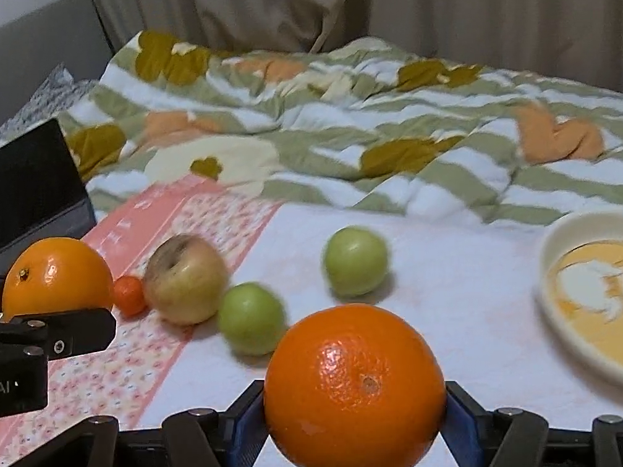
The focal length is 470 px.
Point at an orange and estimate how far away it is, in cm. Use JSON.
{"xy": [353, 387], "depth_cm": 11.2}
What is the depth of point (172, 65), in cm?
106.4
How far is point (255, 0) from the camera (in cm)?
125.8
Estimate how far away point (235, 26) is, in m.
1.328
